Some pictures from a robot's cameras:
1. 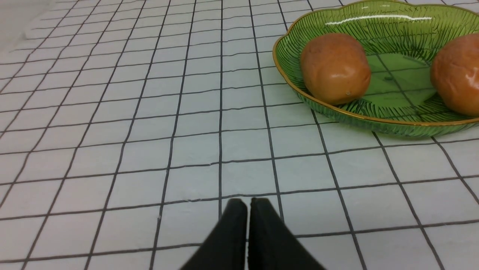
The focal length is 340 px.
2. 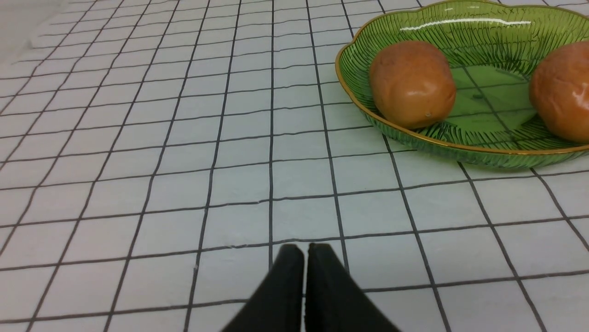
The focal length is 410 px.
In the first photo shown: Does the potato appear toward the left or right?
right

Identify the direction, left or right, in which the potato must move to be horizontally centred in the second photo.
left

